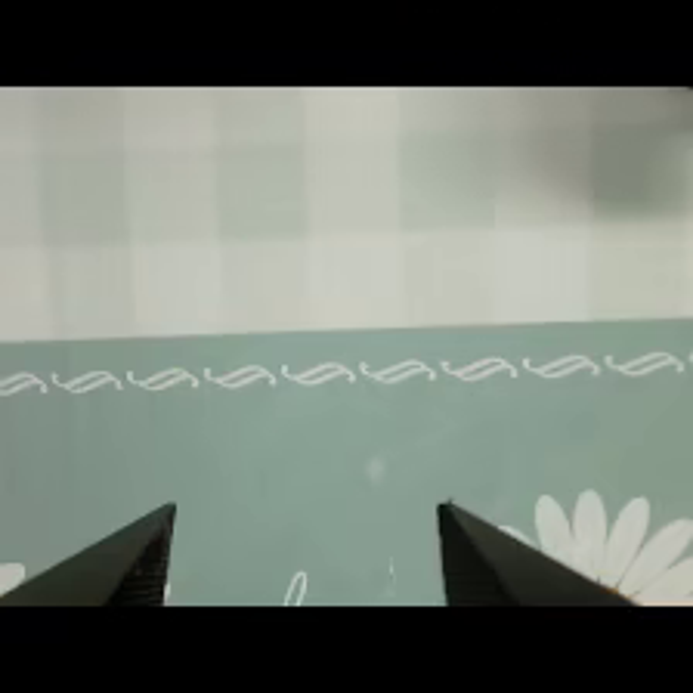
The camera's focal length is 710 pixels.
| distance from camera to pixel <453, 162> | 306 millimetres |
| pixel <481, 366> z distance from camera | 314 millimetres |
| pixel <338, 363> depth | 318 millimetres |
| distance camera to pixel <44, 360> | 325 millimetres |
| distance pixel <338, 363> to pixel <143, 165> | 123 millimetres |
